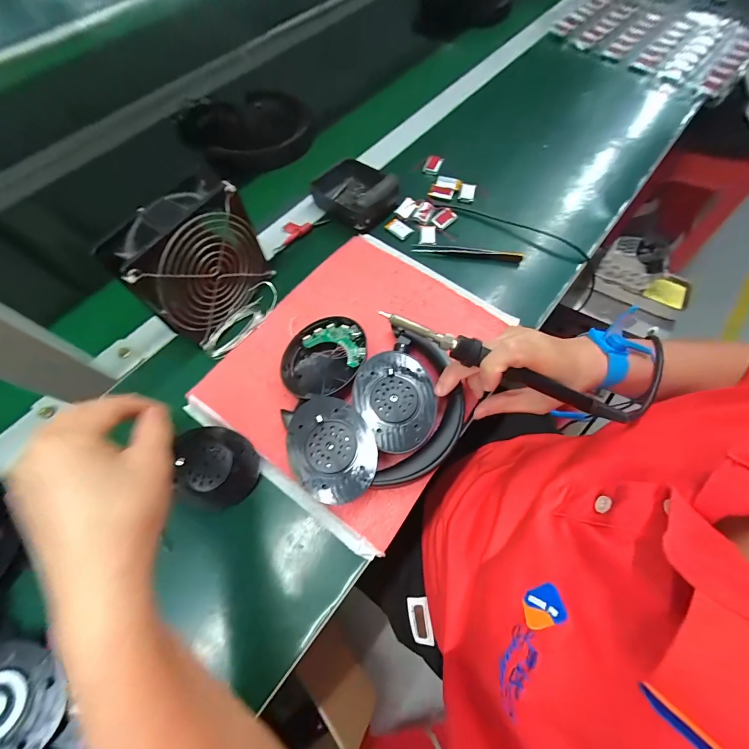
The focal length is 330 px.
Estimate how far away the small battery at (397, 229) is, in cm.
42.4
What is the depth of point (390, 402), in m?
0.290
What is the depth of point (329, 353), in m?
0.315
